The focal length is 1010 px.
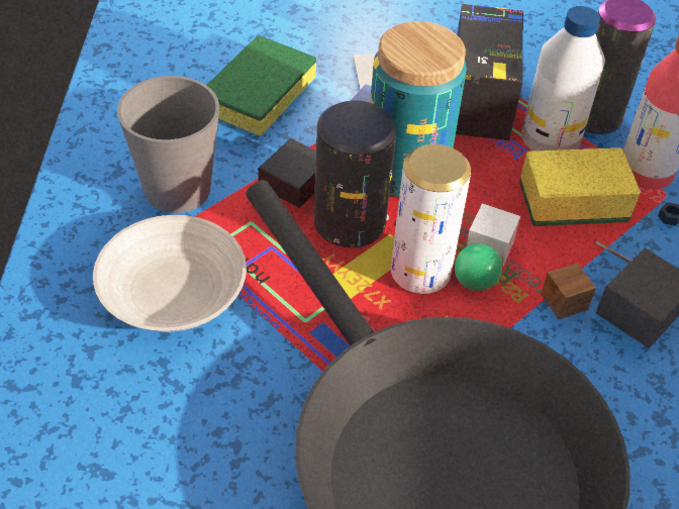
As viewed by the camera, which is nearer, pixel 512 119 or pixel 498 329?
pixel 498 329

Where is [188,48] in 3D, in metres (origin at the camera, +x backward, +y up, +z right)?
(-1.083, 0.220, -0.162)

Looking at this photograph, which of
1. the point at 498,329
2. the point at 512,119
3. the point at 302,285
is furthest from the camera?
the point at 512,119

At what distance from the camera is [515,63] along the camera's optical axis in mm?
969

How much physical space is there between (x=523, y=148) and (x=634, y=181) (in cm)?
12.5

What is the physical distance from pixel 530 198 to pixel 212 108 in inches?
11.89

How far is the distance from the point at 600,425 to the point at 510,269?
19.0cm

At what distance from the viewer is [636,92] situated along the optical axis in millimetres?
1068

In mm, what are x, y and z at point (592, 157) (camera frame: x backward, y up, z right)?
(-938, 91, 236)

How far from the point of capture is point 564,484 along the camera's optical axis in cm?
75.4

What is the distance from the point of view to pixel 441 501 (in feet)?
2.429

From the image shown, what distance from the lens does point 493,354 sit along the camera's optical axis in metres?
0.804

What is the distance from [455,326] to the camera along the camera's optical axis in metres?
0.801

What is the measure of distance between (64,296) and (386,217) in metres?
0.288

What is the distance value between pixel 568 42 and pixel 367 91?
0.199m

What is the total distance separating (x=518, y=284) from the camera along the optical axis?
88.6cm

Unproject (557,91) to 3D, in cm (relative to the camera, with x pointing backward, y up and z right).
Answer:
(-93.6, 15.2, 20.2)

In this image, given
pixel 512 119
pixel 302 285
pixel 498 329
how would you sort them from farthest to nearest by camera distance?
pixel 512 119 > pixel 302 285 > pixel 498 329

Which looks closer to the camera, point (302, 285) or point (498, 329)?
point (498, 329)

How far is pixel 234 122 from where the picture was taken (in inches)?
39.39

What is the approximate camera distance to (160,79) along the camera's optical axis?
0.895 m

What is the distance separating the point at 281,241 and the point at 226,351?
100 mm
